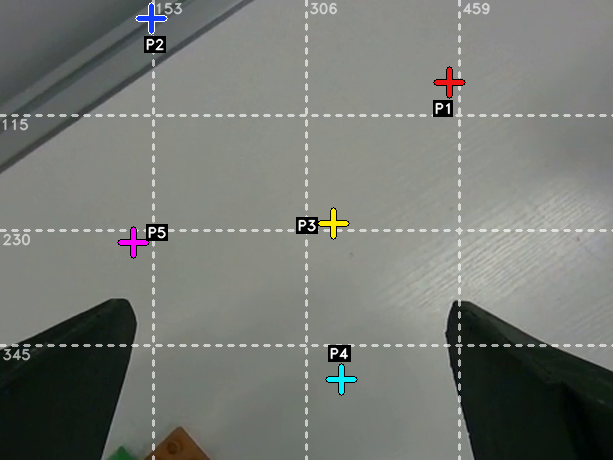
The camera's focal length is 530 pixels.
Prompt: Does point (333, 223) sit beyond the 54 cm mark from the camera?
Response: no

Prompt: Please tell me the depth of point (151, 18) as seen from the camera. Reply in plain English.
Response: The camera is 39.0 cm from point (151, 18).

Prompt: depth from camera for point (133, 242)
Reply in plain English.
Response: It's 35.0 cm away.

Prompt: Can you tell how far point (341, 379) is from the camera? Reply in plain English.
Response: Somewhere near 32.2 cm.

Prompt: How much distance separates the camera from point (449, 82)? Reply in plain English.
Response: That's 34.4 cm.

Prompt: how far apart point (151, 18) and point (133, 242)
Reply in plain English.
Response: approx 16.7 cm

